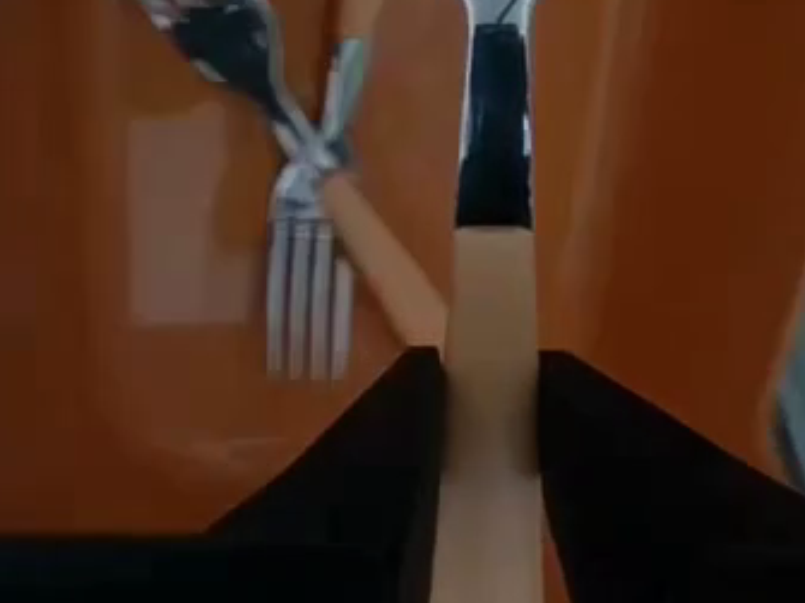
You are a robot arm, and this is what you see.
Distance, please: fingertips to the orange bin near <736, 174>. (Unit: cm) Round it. 14
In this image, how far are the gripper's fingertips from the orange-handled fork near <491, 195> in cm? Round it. 3
